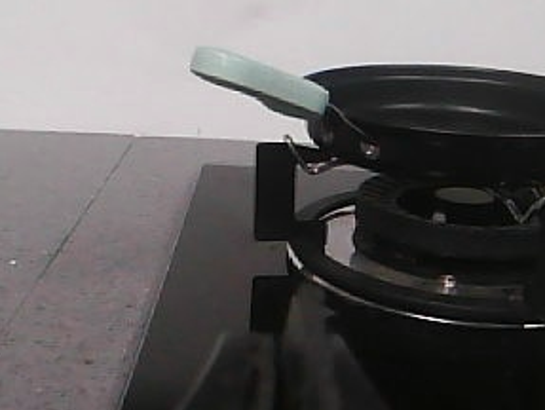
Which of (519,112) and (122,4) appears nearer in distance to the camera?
(519,112)

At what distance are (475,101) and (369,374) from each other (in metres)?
0.213

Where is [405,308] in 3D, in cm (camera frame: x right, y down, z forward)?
(5.8, 4.5, 40.7)

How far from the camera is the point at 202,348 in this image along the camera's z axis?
379mm

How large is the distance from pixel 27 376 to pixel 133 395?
0.045m

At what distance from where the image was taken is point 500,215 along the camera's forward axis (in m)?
0.422

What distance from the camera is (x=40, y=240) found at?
50.3cm

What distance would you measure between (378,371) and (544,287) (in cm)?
9.4

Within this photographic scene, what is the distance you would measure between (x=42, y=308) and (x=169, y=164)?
256 millimetres

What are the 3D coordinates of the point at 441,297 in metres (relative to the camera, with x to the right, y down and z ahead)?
(0.074, 0.040, 0.405)

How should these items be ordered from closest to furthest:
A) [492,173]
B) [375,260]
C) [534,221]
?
[492,173]
[534,221]
[375,260]

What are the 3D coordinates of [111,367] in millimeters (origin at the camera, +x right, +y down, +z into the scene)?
(-63, 63, 365)

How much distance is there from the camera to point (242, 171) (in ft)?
2.108

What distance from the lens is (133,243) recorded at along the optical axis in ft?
1.643

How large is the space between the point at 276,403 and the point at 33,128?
0.668 metres

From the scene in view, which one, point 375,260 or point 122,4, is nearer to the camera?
point 375,260

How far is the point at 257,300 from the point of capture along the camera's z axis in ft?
1.400

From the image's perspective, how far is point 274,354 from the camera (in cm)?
12.0

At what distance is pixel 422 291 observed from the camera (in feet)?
1.340

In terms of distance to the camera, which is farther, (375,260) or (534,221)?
(375,260)

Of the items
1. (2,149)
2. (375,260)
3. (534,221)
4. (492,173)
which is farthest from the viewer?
(2,149)

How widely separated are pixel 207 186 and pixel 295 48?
0.170m

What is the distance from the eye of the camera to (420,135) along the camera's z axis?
1.246 feet
